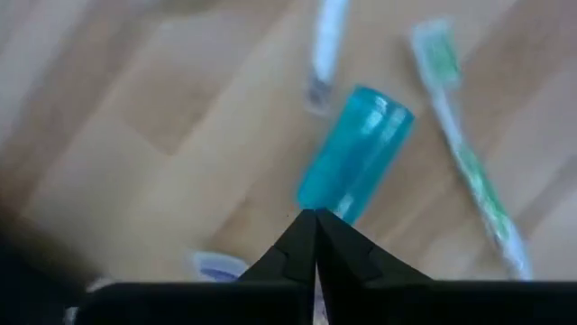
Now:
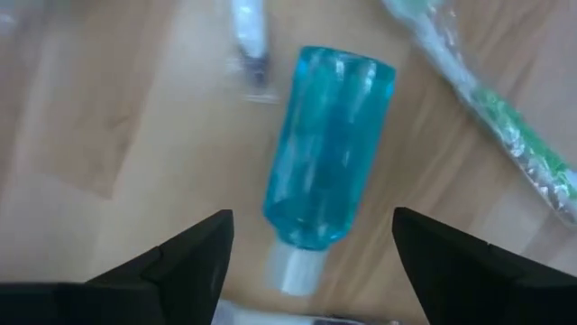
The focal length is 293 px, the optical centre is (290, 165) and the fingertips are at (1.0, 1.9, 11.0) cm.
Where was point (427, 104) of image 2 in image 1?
[427, 147]
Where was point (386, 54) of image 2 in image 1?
[410, 105]
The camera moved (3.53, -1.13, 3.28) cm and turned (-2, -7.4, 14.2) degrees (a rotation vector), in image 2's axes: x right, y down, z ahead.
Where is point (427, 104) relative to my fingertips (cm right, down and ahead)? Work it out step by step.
Same point in image 1: (427, 147)
Lens distortion: small
With the camera's turn undone = (427, 147) rotated by (2, 7.4, -14.2) degrees = (466, 95)
Disparity in x = 466 − 427 = 39 px
Pixels from centre = 466 − 290 = 176 px
Depth = (focal length × move right − pixels from centre × move ahead) ÷ disparity = (293 × 3.53 − 176 × 3.28) ÷ 39 = (1034.29 − 577.28) ÷ 39 = 457.01 ÷ 39 = 11.7 cm
Right of the camera = (x − centre x) × depth ÷ focal length = (427 − 290) × 11.7 ÷ 293 = 5.5 cm
Down from the camera = (y − centre y) × depth ÷ focal length = (104 − 165) × 11.7 ÷ 293 = -2.4 cm
Offset = (right, down, depth) − fingertips = (5.5, -2.4, 11.7) − (1.0, 1.9, 11.0) = (4.5, -4.3, 0.7) cm
Between the fingers? no
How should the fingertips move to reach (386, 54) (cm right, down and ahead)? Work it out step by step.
Same point in image 1: (410, 105)
Lens distortion: small
With the camera's turn undone = (410, 105) rotated by (2, 7.4, -14.2) degrees = (436, 56)
Disparity in x = 436 − 386 = 50 px
Pixels from centre = 436 − 290 = 146 px
Depth = (focal length × move right − pixels from centre × move ahead) ÷ disparity = (293 × 3.53 − 146 × 3.28) ÷ 50 = (1034.29 − 478.88) ÷ 50 = 555.41 ÷ 50 = 11.1 cm
Right of the camera = (x − centre x) × depth ÷ focal length = (386 − 290) × 11.1 ÷ 293 = 3.6 cm
Down from the camera = (y − centre y) × depth ÷ focal length = (54 − 165) × 11.1 ÷ 293 = -4.2 cm
Offset = (right, down, depth) − fingertips = (3.6, -4.2, 11.1) − (1.0, 1.9, 11.0) = (2.6, -6.1, 0.1) cm
Between the fingers? no
